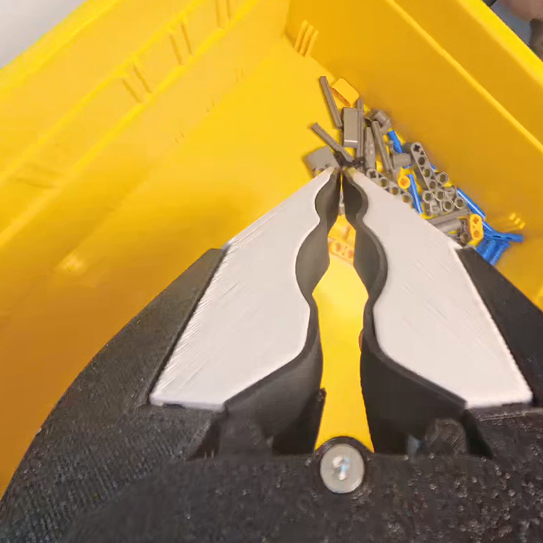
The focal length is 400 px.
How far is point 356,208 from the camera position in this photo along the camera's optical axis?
11.7cm

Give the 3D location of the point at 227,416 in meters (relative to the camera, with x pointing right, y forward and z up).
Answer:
(-0.005, 0.069, -0.022)

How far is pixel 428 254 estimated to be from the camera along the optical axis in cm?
8.8

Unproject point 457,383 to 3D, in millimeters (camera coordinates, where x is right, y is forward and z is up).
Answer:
(32, 65, -18)

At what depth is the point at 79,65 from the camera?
126 mm

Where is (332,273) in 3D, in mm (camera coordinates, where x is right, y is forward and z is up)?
(37, 220, 1)

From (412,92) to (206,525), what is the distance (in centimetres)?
18.7

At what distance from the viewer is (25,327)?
21.9 cm

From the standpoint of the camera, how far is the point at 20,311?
21.9 centimetres

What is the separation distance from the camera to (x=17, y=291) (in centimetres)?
20.6

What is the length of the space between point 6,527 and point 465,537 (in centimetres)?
5.6

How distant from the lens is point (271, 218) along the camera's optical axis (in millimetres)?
107

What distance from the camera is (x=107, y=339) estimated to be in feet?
0.724

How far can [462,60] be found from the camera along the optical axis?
139mm
